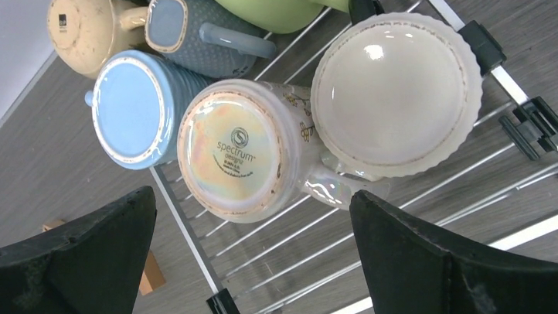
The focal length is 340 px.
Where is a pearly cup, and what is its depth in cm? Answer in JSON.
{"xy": [233, 151], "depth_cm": 19.8}
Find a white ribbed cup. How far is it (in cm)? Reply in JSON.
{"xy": [397, 92], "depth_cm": 16.5}
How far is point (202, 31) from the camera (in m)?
0.250
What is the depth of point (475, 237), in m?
0.274
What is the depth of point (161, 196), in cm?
45.3
